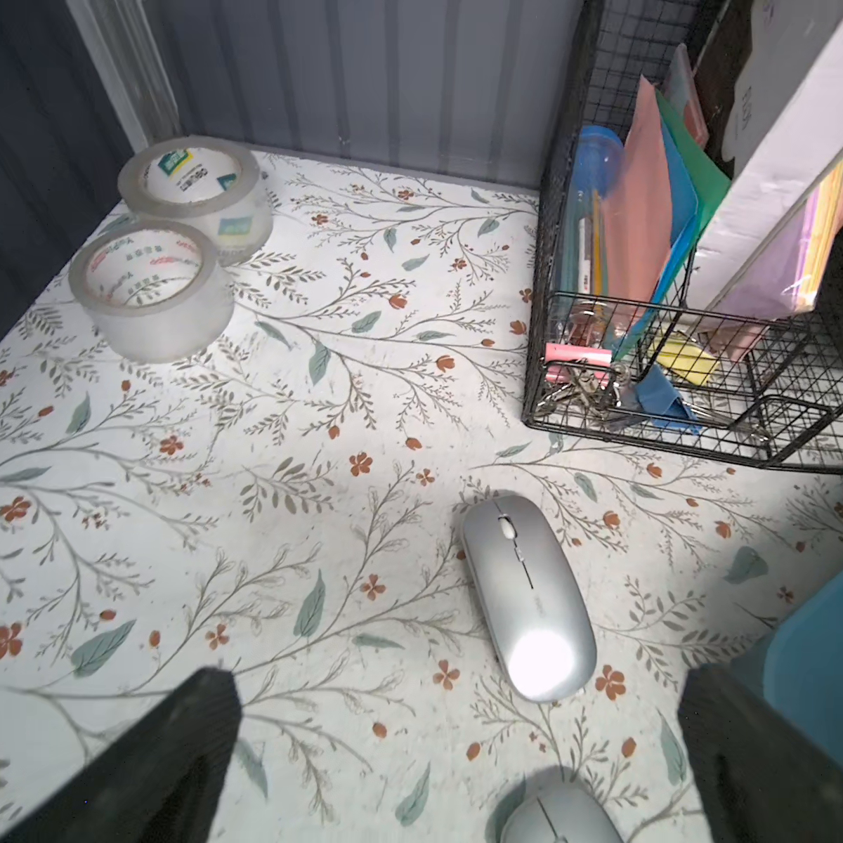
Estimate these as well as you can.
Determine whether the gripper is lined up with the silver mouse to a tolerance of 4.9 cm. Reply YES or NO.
NO
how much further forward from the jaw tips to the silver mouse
Around 13.3 cm forward.
